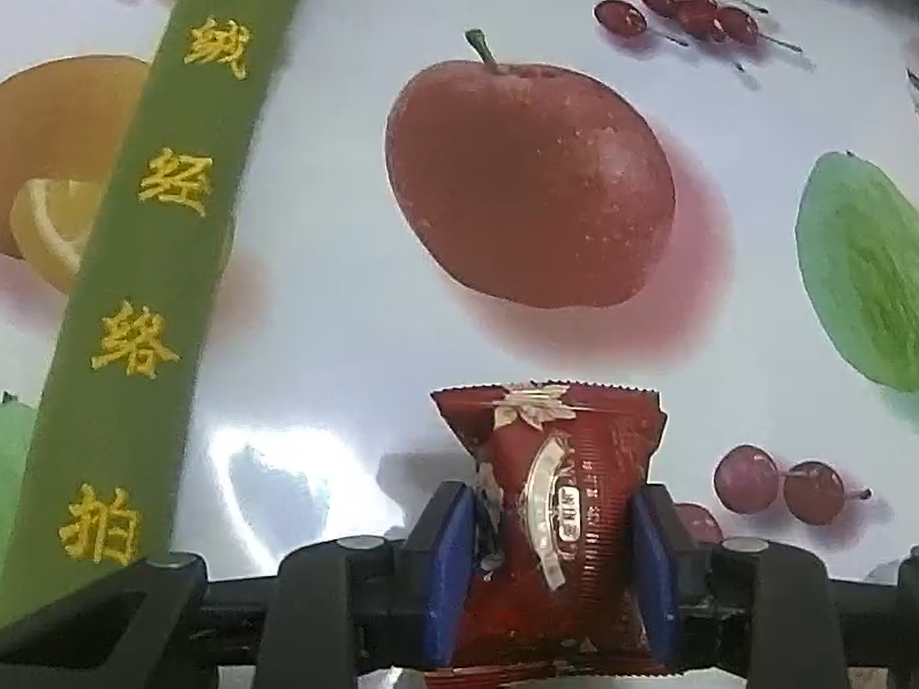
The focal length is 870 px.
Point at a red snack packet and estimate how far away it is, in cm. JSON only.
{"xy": [565, 452], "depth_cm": 15.2}
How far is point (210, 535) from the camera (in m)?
0.164
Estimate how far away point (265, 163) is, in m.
0.209
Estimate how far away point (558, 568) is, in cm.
14.2
